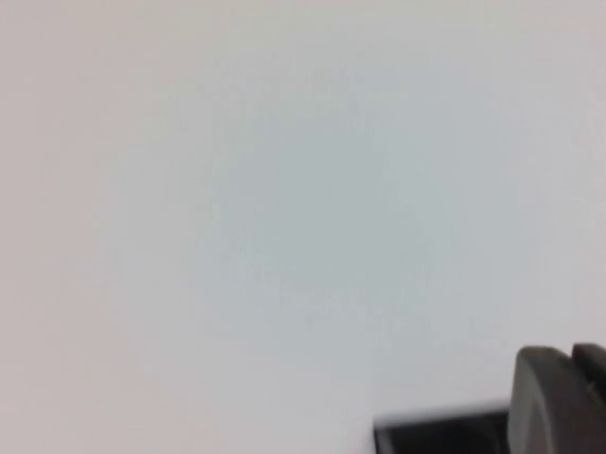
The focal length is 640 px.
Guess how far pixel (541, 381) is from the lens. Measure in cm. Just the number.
10
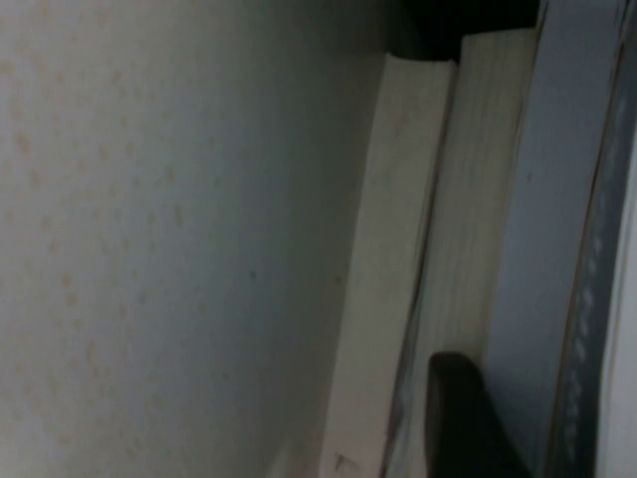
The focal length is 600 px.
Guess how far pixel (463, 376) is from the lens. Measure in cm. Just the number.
10
